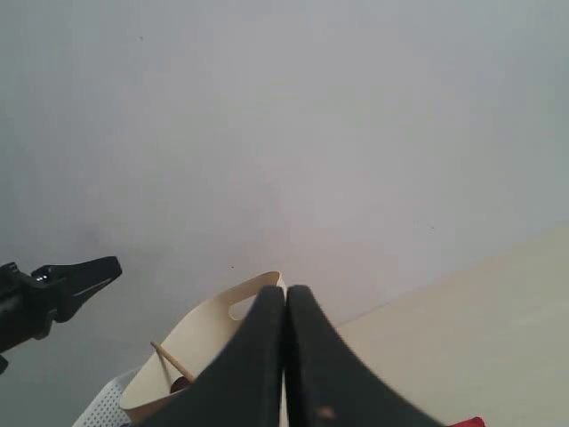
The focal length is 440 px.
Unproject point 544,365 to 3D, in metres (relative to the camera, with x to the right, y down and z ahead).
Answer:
(0.249, 0.160, 0.421)

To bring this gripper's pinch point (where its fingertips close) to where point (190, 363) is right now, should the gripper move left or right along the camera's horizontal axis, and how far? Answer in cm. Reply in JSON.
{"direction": "left", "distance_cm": 12.7}

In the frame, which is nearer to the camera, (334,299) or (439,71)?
(439,71)

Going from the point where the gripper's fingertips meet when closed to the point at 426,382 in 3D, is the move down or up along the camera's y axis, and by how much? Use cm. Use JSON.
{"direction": "down", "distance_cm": 17.0}

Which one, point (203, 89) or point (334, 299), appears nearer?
point (203, 89)

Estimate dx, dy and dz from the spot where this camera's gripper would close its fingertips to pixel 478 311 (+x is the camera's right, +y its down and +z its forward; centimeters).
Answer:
(24.4, 11.0, 42.9)

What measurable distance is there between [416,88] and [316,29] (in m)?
0.155

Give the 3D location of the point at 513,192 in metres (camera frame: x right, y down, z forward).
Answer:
(0.322, -0.006, 0.617)

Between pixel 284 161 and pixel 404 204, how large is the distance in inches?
7.27

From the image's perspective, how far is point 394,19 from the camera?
0.570 meters

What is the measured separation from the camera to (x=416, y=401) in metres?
0.463

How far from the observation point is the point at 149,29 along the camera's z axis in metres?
0.606

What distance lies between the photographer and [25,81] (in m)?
0.643

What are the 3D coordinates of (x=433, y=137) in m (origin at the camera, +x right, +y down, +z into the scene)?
(0.207, -0.082, 0.606)

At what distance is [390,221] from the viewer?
2.117 ft

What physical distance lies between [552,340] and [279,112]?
41.9 centimetres

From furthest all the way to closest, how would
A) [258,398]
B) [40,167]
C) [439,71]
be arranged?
[40,167]
[439,71]
[258,398]

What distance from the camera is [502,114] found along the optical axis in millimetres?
590

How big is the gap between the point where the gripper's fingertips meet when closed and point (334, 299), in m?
0.588

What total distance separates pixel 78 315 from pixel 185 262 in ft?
0.703

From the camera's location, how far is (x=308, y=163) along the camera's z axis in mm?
633

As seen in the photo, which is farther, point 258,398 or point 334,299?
point 334,299

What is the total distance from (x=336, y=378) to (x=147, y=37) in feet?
2.043

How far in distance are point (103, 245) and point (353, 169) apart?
412mm

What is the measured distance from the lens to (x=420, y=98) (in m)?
0.594

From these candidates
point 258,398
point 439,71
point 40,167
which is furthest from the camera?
point 40,167

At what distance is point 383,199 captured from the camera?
2.091ft
